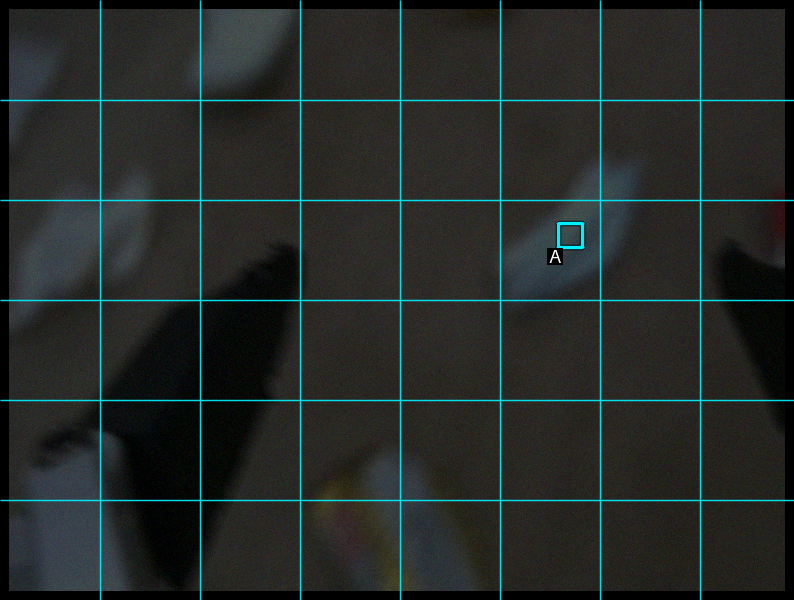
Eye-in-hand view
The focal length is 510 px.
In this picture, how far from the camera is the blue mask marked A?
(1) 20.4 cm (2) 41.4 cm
2
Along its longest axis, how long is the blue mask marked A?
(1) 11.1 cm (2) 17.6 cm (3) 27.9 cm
2
